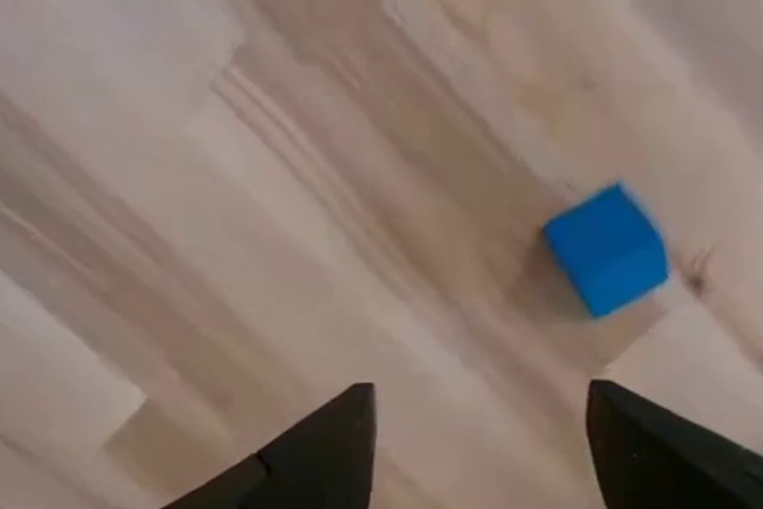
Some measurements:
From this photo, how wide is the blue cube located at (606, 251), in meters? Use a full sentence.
Width-wise, the blue cube located at (606, 251) comes in at 0.032 meters.
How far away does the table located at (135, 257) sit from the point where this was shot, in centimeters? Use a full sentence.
The table located at (135, 257) is at a depth of 20.4 centimeters.
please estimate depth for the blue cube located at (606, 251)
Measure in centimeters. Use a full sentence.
The blue cube located at (606, 251) is at a depth of 18.4 centimeters.
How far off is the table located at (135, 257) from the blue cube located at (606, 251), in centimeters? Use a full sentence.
Going straight from the blue cube located at (606, 251) to the table located at (135, 257) covers 16.9 centimeters.
